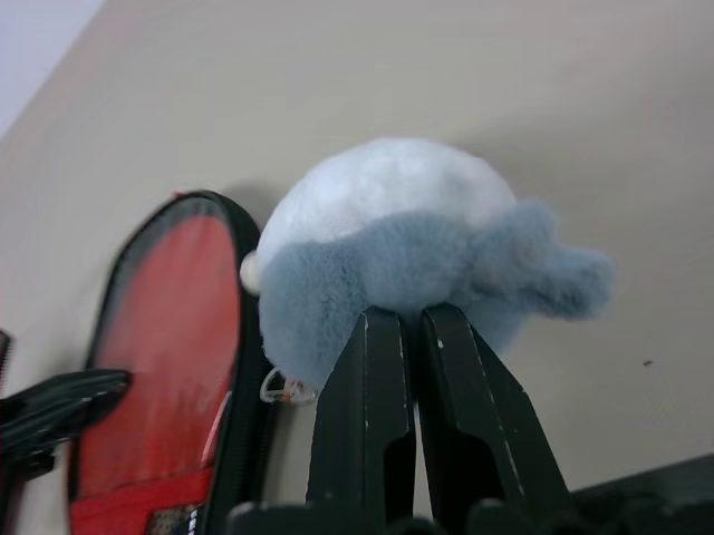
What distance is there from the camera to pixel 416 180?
0.101 metres

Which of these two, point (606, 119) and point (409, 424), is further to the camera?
point (606, 119)

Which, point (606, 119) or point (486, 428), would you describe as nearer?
point (486, 428)

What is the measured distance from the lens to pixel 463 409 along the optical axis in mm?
62

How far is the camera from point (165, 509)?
0.611ft

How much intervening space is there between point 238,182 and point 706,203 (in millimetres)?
217

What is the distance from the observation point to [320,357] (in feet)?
0.329

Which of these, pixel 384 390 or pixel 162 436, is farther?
pixel 162 436

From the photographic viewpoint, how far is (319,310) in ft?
0.328

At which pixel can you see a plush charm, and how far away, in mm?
[391, 250], 91 mm

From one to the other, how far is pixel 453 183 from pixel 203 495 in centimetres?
15.3

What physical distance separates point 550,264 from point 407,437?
0.047m

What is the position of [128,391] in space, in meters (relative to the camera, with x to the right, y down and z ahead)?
(-0.122, 0.068, 0.239)

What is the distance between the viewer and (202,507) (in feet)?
0.552

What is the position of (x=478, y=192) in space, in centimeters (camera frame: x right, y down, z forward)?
(2.9, -1.7, 9.9)

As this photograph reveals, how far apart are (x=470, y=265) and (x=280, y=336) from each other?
0.048 m

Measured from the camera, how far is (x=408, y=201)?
99 millimetres

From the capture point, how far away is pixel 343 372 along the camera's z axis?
71mm
